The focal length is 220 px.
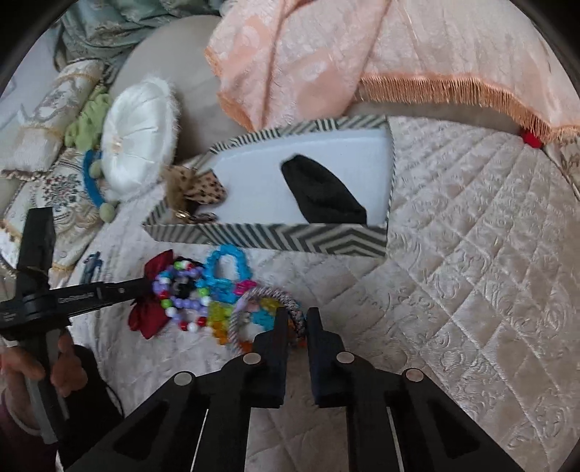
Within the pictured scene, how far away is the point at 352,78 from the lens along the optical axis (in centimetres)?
28.4

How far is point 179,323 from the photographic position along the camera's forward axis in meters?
0.174

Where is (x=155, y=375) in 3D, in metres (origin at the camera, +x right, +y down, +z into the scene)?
(-0.127, 0.109, 0.158)

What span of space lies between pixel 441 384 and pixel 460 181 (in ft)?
0.688

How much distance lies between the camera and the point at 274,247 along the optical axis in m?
0.203

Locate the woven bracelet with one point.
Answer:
[268, 294]

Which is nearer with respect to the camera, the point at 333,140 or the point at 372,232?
the point at 372,232

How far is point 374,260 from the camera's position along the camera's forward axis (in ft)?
0.552

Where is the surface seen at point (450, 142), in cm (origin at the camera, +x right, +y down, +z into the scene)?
(23.1, -16.8, 23.4)

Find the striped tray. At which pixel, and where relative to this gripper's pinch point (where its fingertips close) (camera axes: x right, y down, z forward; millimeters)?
[290,236], offset (-3, -54, 50)

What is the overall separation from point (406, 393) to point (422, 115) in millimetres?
448

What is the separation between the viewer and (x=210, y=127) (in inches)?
20.38

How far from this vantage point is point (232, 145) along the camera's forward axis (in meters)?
0.382

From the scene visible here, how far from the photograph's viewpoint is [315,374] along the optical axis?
7.6cm

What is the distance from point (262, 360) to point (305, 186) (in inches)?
5.77

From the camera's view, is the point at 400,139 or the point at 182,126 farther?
the point at 182,126

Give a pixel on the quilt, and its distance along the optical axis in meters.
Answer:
(471, 254), 0.138 meters

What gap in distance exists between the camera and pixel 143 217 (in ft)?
1.331

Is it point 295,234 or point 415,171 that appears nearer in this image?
point 295,234

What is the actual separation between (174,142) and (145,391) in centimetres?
54.0
